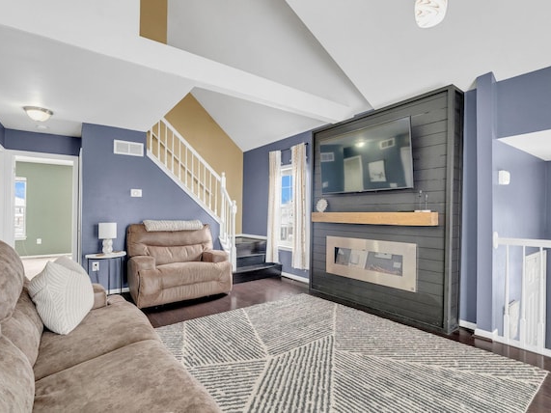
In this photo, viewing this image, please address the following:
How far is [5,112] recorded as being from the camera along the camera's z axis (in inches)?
140

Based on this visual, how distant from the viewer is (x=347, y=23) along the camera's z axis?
3018mm

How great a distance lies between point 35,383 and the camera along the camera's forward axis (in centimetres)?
120

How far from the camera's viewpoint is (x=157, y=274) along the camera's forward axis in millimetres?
3496

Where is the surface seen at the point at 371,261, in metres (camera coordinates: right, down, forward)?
(1.16, 0.67, 3.66)

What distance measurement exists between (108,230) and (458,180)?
417 centimetres

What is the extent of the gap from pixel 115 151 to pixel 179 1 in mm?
2335

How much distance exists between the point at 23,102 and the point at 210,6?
2.64 metres

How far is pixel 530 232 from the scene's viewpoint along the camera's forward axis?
370 centimetres

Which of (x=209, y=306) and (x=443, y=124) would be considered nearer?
(x=443, y=124)

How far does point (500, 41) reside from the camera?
8.62 ft

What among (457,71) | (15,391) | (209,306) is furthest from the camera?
(209,306)

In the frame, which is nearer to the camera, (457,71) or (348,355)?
(348,355)

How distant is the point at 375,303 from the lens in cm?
356

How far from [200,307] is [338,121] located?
3.08 m

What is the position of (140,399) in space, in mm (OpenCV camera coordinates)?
(-508, 722, 1101)

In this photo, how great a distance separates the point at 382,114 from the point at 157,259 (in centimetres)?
346

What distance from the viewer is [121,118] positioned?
3.90 meters

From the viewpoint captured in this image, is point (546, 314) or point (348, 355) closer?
point (348, 355)

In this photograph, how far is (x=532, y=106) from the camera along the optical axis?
2.80 metres

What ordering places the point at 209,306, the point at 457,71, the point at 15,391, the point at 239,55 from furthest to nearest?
the point at 239,55, the point at 209,306, the point at 457,71, the point at 15,391

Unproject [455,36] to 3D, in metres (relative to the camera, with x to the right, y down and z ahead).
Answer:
(1.62, -1.53, 2.73)

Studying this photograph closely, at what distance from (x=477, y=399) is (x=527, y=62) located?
2792 mm
